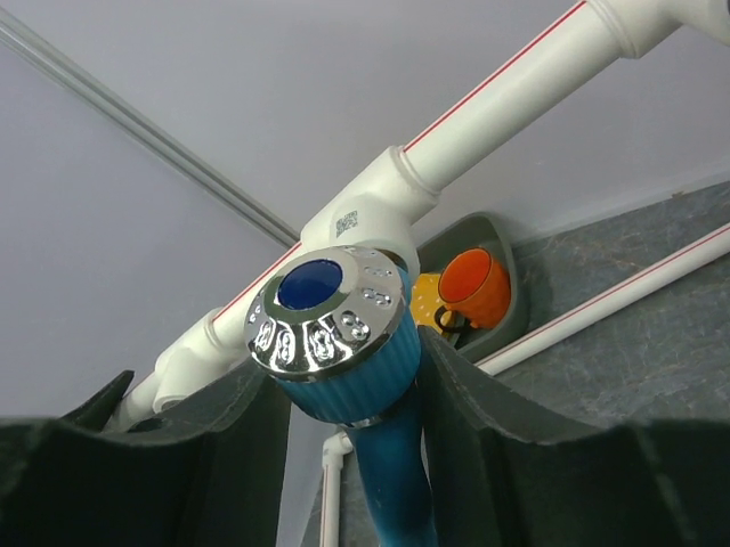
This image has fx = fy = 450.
(1) Give me the range from the camera to point 419,460. [mm] No need to be exact. Digits only.
Solution: 120
(2) Which is farther away in this picture, point 591,56 or point 71,225?
Solution: point 71,225
(3) Which one is farther, camera-wise: point 233,310 or point 319,97?
Solution: point 319,97
(4) Order point 256,332 and point 26,38 by distance to the camera: which is closest?
Solution: point 256,332
(5) Estimate the distance that separates point 319,97 and point 419,460. [mm] No need to be exact. Digits only.
Solution: 572
